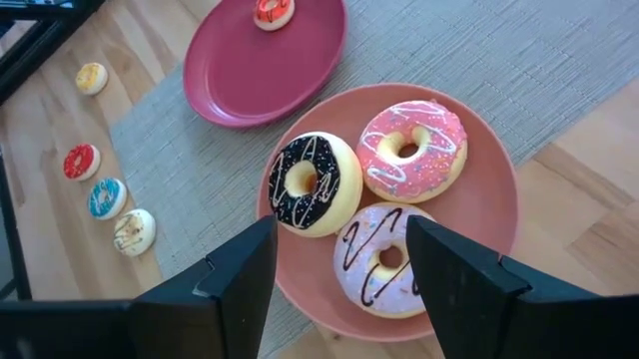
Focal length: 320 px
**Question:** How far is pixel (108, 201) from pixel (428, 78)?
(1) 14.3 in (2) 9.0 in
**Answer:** (1)

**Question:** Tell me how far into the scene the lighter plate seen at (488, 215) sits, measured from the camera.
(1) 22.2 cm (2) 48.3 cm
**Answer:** (1)

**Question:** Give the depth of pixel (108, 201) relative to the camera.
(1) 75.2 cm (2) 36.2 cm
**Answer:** (2)

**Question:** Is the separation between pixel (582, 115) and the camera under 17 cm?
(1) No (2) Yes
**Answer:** (1)

